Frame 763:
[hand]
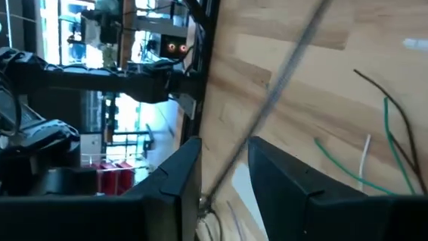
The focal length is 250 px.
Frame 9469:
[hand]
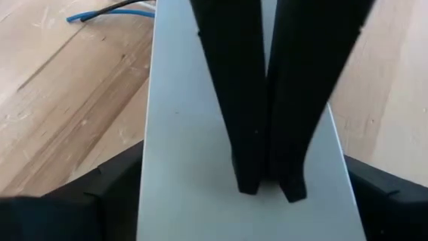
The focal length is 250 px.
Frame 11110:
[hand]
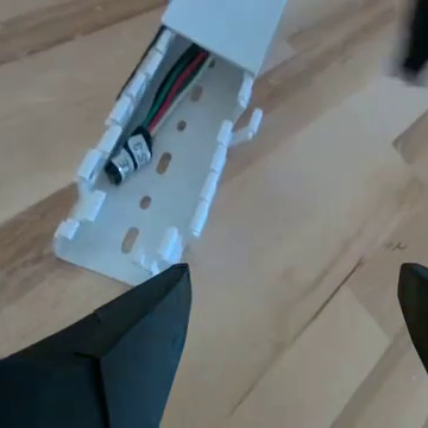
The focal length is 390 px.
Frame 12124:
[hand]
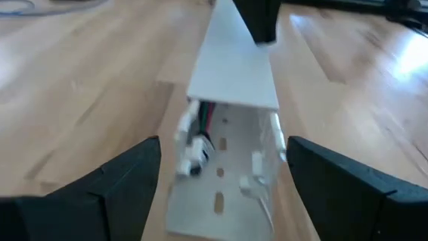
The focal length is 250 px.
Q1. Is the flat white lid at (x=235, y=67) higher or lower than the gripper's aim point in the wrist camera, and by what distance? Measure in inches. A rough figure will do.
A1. up: 1

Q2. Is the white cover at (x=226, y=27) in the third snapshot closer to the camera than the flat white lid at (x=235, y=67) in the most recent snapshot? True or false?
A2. False

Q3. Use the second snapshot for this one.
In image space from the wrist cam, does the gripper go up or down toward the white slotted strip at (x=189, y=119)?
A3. up

